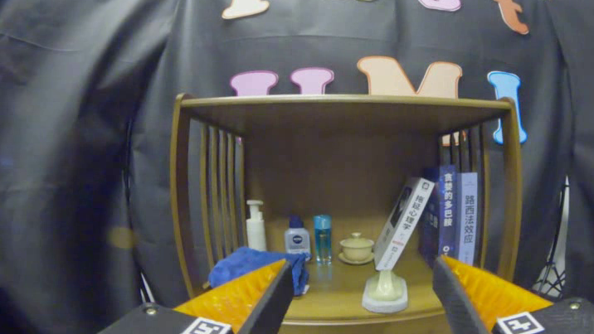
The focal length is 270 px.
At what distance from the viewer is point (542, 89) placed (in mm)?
722

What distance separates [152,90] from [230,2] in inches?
18.36

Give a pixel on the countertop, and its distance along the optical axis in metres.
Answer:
(334, 297), 0.436 metres

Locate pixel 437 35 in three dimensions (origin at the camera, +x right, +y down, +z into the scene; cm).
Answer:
(46.7, -54.2, 75.8)

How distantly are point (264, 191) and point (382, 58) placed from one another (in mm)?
572

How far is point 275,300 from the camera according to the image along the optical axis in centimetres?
11.2

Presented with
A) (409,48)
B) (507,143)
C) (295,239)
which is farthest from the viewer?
(409,48)

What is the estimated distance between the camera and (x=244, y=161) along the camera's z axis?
0.707 meters

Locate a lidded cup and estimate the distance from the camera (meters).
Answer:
(355,248), 0.585 meters

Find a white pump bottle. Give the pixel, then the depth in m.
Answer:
[256, 225], 0.623 m

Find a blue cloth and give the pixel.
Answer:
[254, 265]

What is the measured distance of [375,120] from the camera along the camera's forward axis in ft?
1.623

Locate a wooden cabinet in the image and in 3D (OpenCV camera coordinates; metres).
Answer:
[346,181], at (0.126, 0.045, 0.694)

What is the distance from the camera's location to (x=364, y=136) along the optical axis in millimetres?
689

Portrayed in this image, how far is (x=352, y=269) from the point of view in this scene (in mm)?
563

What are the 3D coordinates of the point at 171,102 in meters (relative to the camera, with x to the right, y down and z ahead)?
(-0.406, -0.221, 0.771)

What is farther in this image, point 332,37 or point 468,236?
point 332,37

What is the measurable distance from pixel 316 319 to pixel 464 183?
0.380 metres

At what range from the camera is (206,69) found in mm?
803

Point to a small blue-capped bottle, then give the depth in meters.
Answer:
(296, 238), 0.634 meters

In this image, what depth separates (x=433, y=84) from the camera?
28.44 inches

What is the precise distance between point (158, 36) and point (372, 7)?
30.22 inches

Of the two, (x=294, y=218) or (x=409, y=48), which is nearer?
(x=294, y=218)
